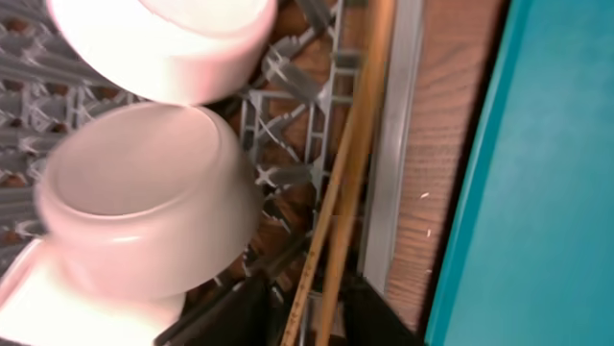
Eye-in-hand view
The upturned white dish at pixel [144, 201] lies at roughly 0.138 metres from the camera.
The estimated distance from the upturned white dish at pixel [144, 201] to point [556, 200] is 0.242 metres.
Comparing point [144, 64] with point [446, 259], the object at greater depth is point [446, 259].
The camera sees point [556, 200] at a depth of 0.199 metres.
